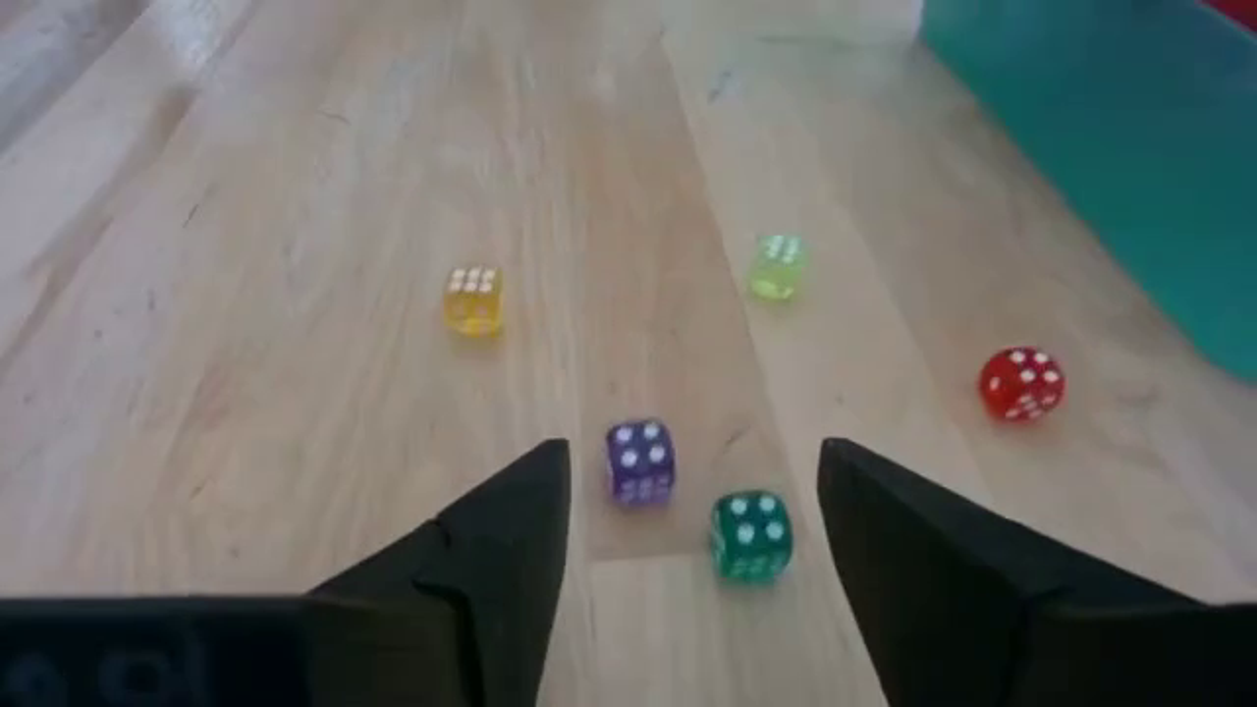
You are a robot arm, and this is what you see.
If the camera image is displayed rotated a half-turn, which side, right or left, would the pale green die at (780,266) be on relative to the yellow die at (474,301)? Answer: Left.
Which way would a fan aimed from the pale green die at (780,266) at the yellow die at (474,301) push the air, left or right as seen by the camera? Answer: Left.
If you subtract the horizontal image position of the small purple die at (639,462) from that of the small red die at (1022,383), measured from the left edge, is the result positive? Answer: Yes.
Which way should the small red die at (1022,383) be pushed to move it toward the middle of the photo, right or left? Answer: Left.
